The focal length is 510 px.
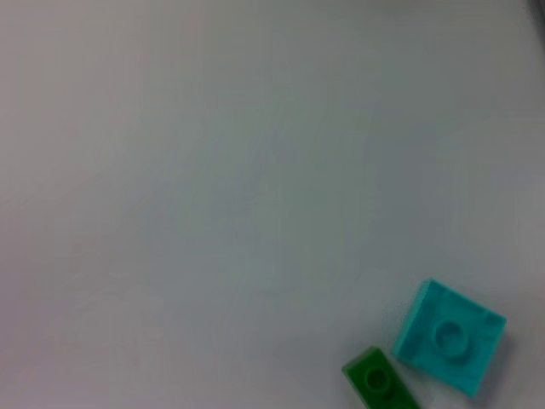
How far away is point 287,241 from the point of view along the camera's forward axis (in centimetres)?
21.2

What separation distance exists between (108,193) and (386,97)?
12.5 centimetres

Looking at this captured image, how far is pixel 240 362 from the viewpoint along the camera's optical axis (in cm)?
20.2

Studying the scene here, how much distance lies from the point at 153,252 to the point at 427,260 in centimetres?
11.1

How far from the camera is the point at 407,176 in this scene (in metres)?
0.219

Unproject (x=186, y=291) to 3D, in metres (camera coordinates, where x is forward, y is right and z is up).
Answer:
(0.206, -0.036, -0.034)

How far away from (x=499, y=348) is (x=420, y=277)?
41mm

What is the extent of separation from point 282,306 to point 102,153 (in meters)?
0.097

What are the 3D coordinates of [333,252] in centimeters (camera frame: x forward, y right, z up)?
(21.2, 2.3, -1.9)

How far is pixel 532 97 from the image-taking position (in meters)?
0.228

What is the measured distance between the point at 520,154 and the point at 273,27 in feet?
0.394

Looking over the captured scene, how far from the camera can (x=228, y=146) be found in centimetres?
21.8

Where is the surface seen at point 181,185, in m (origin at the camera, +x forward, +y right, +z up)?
(0.214, -0.040, 0.009)

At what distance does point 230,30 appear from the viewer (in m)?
0.228

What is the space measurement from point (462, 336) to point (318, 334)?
0.055 m

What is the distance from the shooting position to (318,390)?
20.1 centimetres

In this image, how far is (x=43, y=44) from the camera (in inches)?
8.78

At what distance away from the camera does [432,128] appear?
0.733ft
